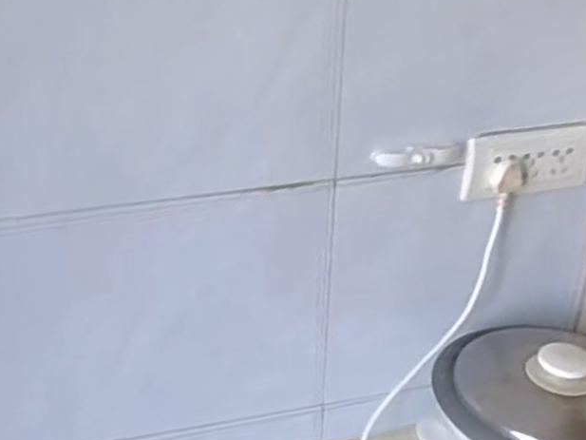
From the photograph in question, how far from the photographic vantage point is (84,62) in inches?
25.32

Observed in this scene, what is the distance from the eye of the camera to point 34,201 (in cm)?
68.5

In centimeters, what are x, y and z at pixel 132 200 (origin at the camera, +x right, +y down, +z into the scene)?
(-16.5, -2.0, 71.4)

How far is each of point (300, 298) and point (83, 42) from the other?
378 millimetres

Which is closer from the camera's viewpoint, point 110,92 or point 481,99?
point 110,92

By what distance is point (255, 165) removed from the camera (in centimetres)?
73.4

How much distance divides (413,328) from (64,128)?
1.577ft

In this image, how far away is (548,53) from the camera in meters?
0.796

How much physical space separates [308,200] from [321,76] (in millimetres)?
130

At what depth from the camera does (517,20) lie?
30.35 inches

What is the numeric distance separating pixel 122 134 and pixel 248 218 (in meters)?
0.161

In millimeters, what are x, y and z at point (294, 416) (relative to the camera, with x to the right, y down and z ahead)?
(0, 253, 902)

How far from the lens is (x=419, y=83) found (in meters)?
0.759

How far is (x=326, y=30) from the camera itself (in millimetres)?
696

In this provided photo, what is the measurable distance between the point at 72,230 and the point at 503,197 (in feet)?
1.533

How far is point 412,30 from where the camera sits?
734 mm

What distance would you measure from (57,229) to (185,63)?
0.213 meters

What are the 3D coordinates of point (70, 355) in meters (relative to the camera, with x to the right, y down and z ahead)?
(-0.259, 0.158, 0.792)

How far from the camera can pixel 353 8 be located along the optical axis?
69.2 centimetres

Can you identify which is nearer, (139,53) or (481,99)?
(139,53)
